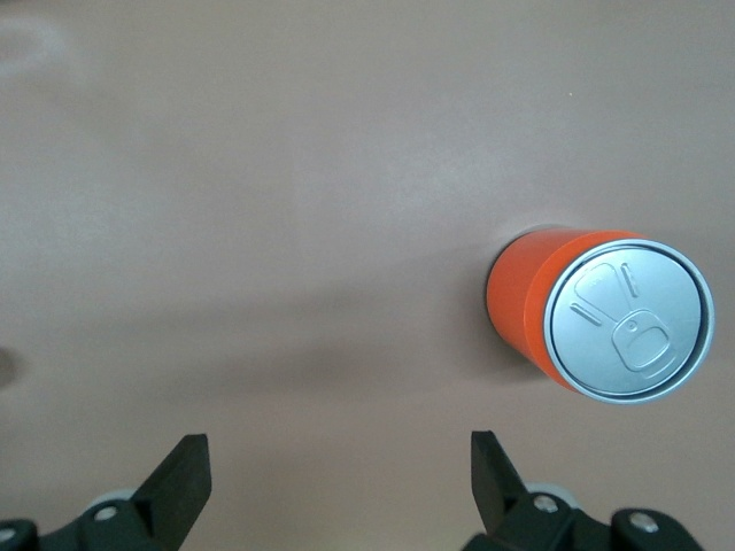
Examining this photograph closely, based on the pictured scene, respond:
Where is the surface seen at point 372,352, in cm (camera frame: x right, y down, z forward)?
(0.3, 11.0, 64.7)

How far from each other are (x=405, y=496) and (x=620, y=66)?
685mm

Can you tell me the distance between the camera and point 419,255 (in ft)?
2.064

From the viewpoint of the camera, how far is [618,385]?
0.440m

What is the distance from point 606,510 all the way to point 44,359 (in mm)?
878

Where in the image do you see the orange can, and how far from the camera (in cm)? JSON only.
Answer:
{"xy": [573, 310], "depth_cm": 43.2}

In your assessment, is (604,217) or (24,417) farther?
(24,417)

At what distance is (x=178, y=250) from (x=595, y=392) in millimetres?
557

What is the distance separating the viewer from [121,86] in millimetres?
607

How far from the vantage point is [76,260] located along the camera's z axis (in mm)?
637

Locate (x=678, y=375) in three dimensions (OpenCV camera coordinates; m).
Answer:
(0.307, 0.099, 0.439)

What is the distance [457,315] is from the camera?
63.9 centimetres

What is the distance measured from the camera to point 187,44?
0.599 m

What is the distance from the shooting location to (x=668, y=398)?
0.648 m

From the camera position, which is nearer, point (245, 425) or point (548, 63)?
point (548, 63)

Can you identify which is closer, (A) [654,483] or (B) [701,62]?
(B) [701,62]

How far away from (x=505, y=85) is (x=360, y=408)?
49.9 cm

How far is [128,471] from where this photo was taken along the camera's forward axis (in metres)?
0.675
